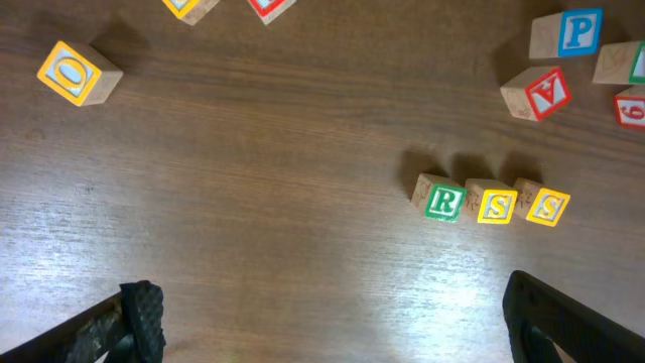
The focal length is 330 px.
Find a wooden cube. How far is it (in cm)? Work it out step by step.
Pixel: (77, 71)
Endpoints: (64, 96), (95, 50)
Size in pixels = √((95 - 64)² + (96 - 50)²) = 55 px
Real size ≈ 3.9 cm
Depth = focal length · real size / size in pixels = 330 · 3.9 / 55 = 23.4 cm
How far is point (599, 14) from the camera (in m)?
0.23
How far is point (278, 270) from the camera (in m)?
0.31
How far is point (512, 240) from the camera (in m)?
0.32
